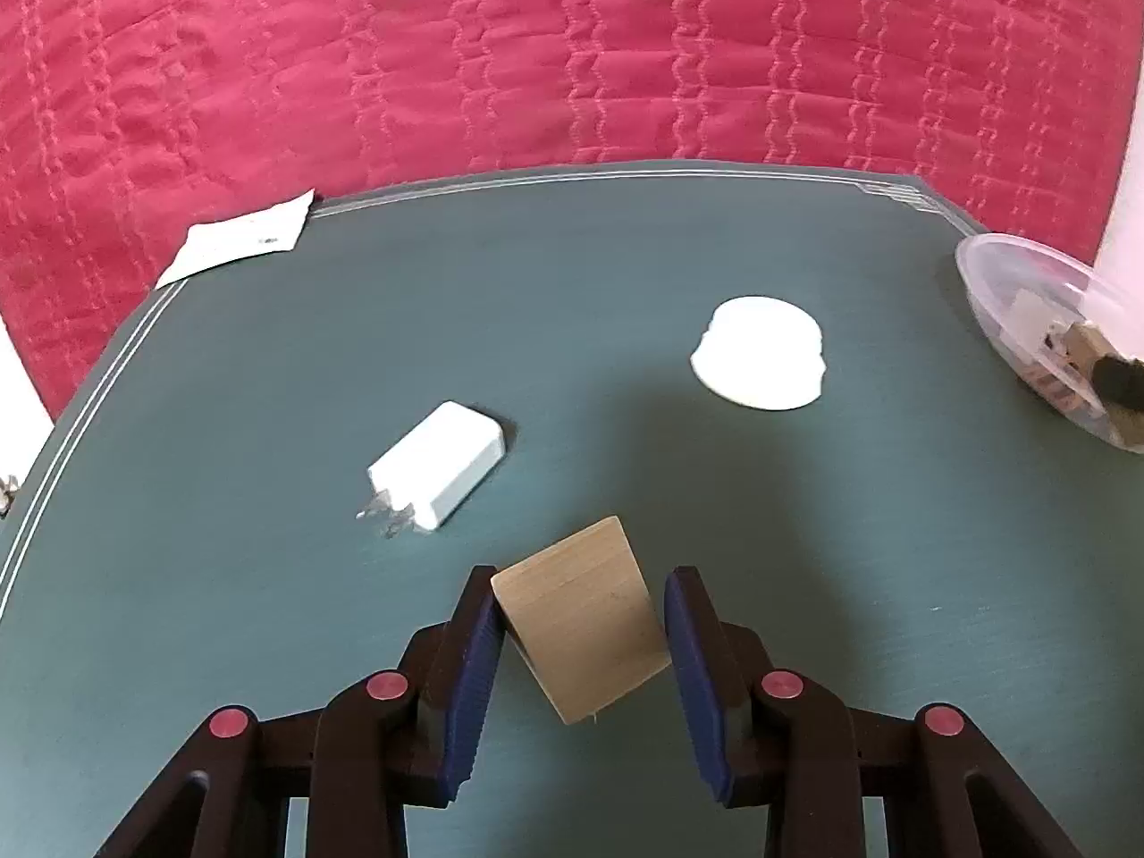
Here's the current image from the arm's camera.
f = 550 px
> Suppose a robot must pull the white card at (271, 230), not push it, so it lines up with the image centre. Which side of the white card at (271, 230) should the gripper hold, right or left?
right
> If the camera had to face the white card at (271, 230) squarely, which way would it rotate, left or right?
left
> If you crop this photo a little at a time from the bottom edge, which of the plain wooden block at (578, 609) or the white card at (271, 230) gets cut off first?
the plain wooden block
